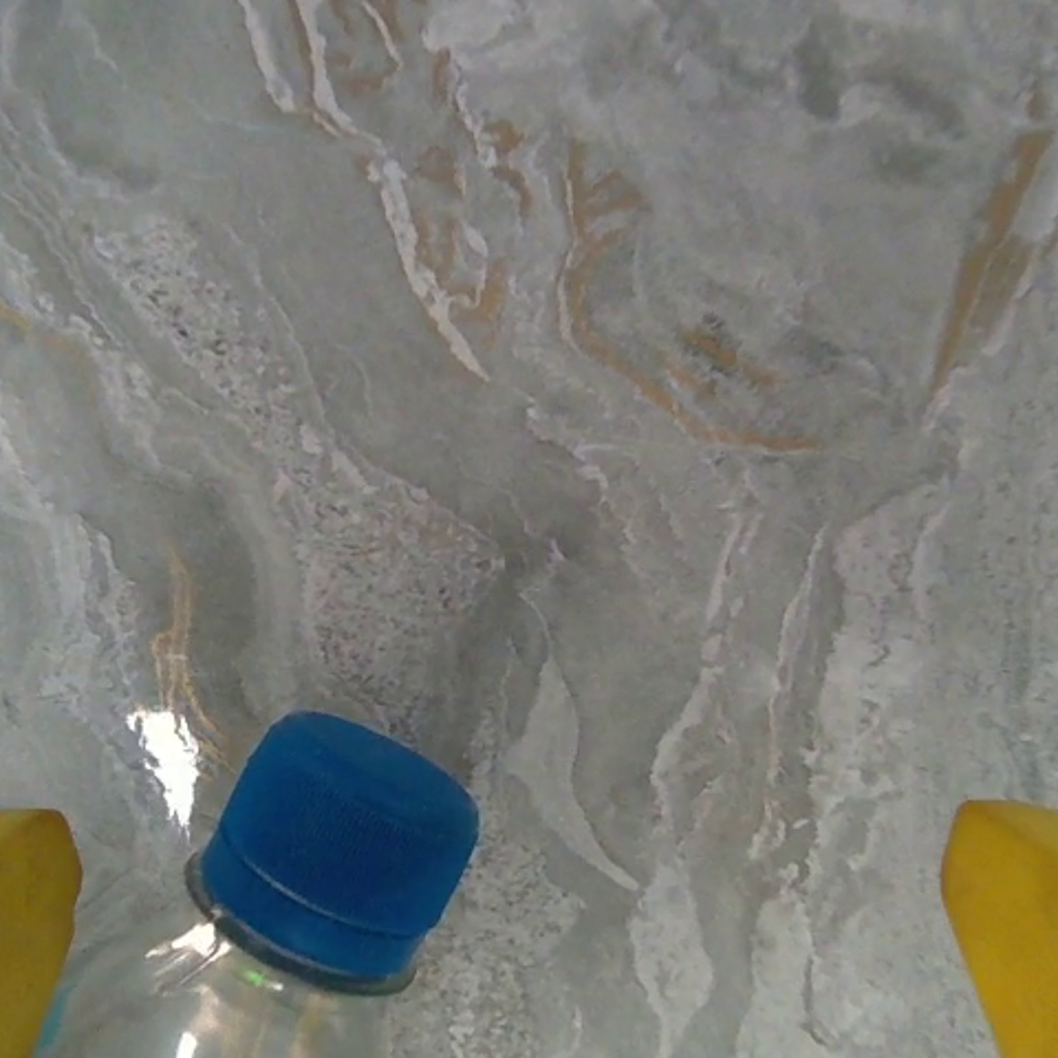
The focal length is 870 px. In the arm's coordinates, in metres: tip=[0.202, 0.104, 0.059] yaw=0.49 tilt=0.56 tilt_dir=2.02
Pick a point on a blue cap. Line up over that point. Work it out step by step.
Blue cap: pixel (340, 849)
Where the gripper would land: (499, 783)
Offset right in the picture: about -0.018 m
Offset up in the picture: about 0.000 m
Picture right, in the arm's axes = (cos(yaw), sin(yaw)) = (cos(0.49), sin(0.49)) = (0.882, 0.471)
Picture up, in the arm's axes = (-sin(yaw), cos(yaw)) = (-0.471, 0.882)
Move = offset right * picture right + offset up * picture up = -0.018 * (0.882, 0.471) + 0.000 * (-0.471, 0.882) = (-0.016, -0.008) m
Target = tip + move = (0.202, 0.104) + (-0.016, -0.008) = (0.186, 0.096) m
Distance to move = sqrt((-0.016)^2 + (-0.008)^2) = 0.018 m
Already lined up (within 0.02 m)? 0.018 < 0.02, so yes
